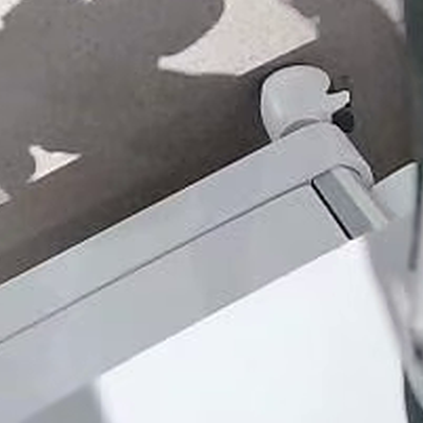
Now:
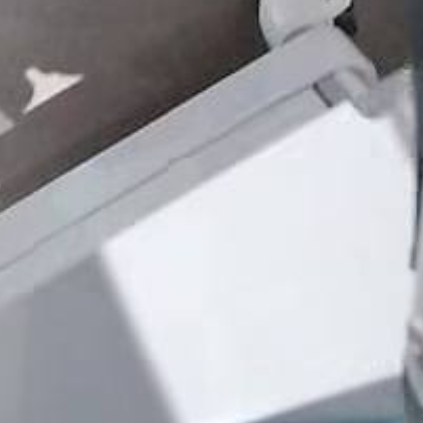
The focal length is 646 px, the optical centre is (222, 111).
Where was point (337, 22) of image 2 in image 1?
[335, 119]
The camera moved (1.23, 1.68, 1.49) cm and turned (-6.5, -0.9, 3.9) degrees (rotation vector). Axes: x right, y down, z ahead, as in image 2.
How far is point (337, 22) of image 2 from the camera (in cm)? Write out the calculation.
Same point in image 1: (335, 119)
Lens distortion: small
Corrected for the turn = (335, 119) rotated by (6.5, 0.9, -3.9) degrees = (344, 37)
Shift in y = 37 - 22 = 15 px
Pixels from centre = 37 - 111 = -74 px
Depth = (focal length · move down - pixels from centre · move ahead) / shift = (646 · 1.68 - (-74) · 1.49) / 15 = (1085.28 - (-110.26)) / 15 = 1195.54 / 15 = 79.7 cm
